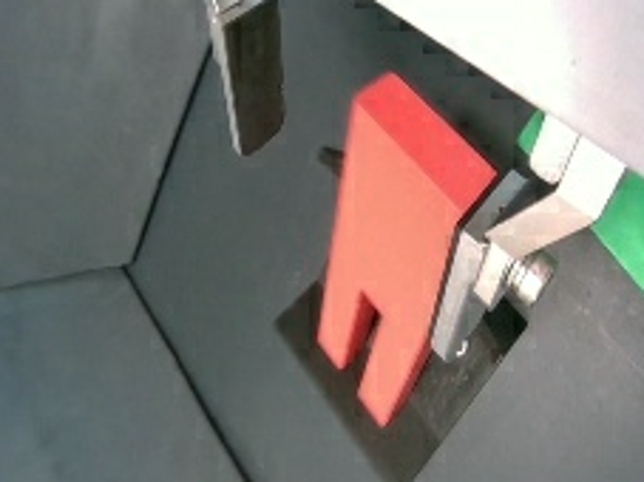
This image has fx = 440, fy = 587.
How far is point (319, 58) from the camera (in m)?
0.313
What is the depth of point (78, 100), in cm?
36.8
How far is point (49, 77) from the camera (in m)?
0.360
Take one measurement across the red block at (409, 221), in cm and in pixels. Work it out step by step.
Physical size ≈ 15.4 cm
Opposite edges: (379, 423), (427, 107)
Apparent size = sqrt((427 - 379)^2 + (423 - 107)^2) = 320 px
